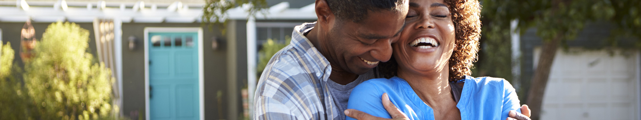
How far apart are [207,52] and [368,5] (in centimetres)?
805

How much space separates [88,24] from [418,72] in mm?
8249

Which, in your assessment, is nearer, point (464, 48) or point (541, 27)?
point (464, 48)

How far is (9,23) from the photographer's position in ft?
27.0

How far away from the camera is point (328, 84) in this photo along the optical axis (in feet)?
5.69

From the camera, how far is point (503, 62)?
23.7 ft

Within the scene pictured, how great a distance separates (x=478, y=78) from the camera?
1.90 meters

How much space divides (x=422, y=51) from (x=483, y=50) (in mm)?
5402

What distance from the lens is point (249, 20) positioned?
8273mm

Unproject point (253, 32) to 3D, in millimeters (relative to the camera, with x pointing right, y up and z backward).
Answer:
(-1196, 494, -8438)

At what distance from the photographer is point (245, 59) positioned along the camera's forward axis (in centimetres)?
850

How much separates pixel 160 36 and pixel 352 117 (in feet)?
26.7

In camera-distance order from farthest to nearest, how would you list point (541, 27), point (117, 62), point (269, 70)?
point (117, 62), point (541, 27), point (269, 70)

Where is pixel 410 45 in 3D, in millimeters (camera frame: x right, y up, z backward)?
(311, 51, -1642)

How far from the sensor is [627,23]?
5453mm

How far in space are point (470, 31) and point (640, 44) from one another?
6225mm

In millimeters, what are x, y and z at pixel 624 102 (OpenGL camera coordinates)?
(5876, -830, -9203)

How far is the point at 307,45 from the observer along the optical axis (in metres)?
1.72

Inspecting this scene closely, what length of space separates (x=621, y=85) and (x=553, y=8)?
5.14m

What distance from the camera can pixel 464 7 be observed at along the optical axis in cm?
179

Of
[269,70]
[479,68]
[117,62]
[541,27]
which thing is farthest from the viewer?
[117,62]

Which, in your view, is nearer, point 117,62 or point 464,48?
point 464,48

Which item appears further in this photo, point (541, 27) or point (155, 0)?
point (155, 0)
